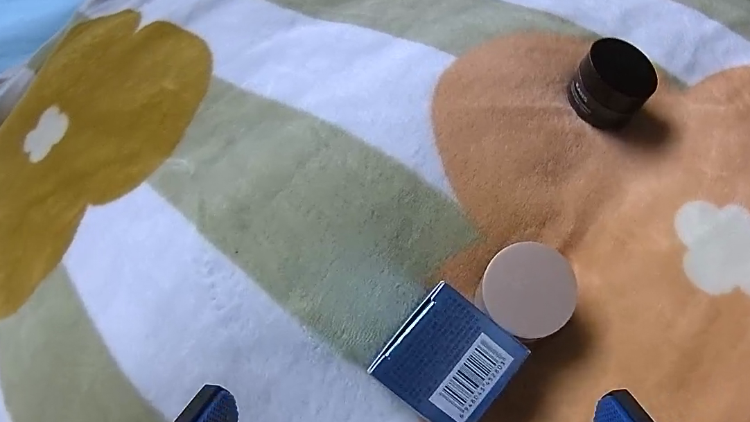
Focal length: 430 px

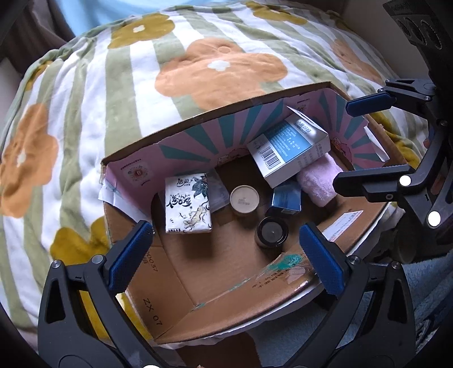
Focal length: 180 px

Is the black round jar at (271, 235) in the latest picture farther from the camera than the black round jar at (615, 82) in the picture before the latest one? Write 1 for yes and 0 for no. 1
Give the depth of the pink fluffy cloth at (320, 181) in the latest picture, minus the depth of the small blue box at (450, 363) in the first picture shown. 5.2 cm
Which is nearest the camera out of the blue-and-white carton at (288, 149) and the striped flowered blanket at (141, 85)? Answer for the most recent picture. the blue-and-white carton
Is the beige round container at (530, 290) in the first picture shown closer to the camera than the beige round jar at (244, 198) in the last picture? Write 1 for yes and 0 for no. 1
